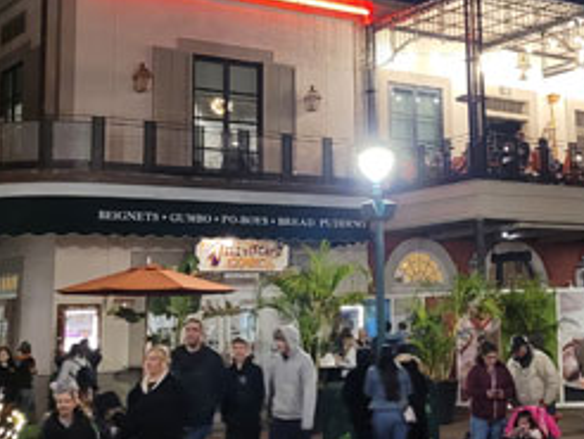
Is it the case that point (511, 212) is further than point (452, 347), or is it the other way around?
point (511, 212)

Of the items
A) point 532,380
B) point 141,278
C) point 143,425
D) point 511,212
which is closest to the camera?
point 143,425

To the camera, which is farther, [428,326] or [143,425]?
[428,326]

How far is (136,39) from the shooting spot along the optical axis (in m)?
23.1

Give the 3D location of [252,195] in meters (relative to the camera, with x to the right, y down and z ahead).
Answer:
(-0.84, -0.54, 23.42)

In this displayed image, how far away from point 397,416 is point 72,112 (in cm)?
1311

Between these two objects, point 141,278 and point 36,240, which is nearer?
point 141,278

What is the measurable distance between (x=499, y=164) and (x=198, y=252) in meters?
6.95

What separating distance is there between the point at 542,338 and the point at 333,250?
6597 millimetres

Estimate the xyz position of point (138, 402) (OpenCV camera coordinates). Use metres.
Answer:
(-1.22, 1.47, 8.92)

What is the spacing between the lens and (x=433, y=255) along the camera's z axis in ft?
77.5

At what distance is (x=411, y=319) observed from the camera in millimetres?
19191

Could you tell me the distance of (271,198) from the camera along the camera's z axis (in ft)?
77.5

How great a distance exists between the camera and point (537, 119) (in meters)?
28.5

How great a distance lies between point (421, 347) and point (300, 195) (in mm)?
7031

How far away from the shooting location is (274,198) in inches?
931

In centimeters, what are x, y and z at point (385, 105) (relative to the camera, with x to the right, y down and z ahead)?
(235, -285, 2598)

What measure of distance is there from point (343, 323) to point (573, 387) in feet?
15.1

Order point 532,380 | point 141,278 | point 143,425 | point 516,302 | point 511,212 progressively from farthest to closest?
point 511,212
point 516,302
point 141,278
point 532,380
point 143,425

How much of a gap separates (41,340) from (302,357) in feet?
40.5

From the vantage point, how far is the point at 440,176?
78.0ft

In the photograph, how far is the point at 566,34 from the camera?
2578 centimetres

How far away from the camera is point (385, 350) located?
11.7m
